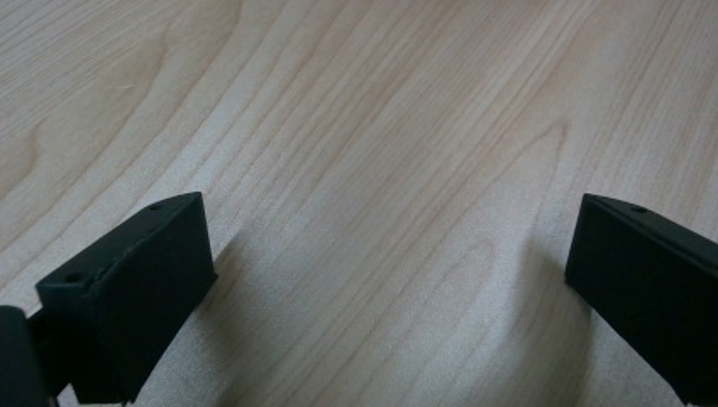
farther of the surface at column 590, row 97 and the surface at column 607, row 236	the surface at column 590, row 97
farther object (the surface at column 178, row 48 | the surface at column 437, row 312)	the surface at column 178, row 48
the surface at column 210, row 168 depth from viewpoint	11.0 cm
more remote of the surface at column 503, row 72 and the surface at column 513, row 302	the surface at column 503, row 72
